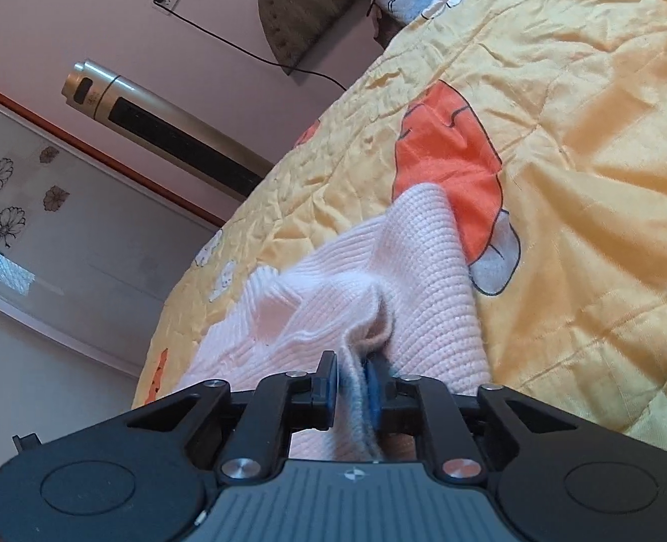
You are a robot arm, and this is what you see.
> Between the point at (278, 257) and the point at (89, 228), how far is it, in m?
Roughly 1.118 meters in a straight line.
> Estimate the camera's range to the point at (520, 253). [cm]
13.5 centimeters from the camera.
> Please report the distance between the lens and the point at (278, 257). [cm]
Estimated at 35.2 centimeters.
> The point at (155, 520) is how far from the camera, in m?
Depth: 0.041 meters.
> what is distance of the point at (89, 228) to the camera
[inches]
It's roughly 43.9 inches from the lens.
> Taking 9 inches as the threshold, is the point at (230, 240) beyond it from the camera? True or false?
true
